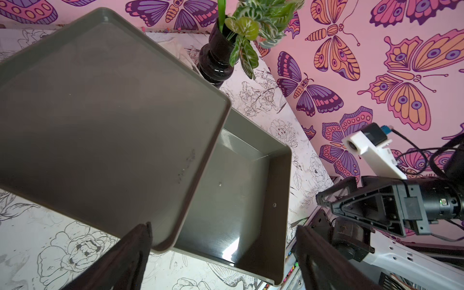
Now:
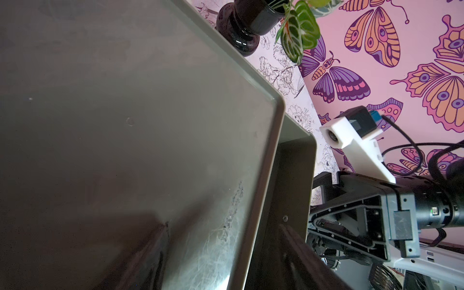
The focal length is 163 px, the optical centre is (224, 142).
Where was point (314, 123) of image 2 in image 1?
[298, 134]
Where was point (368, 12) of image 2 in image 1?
[327, 40]
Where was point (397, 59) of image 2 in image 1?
[358, 73]
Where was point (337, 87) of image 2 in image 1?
[315, 102]
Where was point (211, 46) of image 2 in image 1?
[174, 69]
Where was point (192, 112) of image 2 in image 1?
[159, 105]
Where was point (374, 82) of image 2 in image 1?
[345, 94]
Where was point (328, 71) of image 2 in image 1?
[305, 89]
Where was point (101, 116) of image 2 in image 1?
[103, 105]
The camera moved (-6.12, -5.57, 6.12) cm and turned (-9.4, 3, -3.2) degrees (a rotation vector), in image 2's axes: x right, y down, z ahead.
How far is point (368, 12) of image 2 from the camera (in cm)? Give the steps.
Match in image 1: (327, 40)
Lens distortion: small, but non-square pixels can throw off triangulation
Depth ≈ 47.4 cm
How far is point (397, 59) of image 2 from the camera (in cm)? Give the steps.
Match in image 1: (358, 73)
Lens distortion: small, but non-square pixels can throw off triangulation
Depth ≈ 46.5 cm
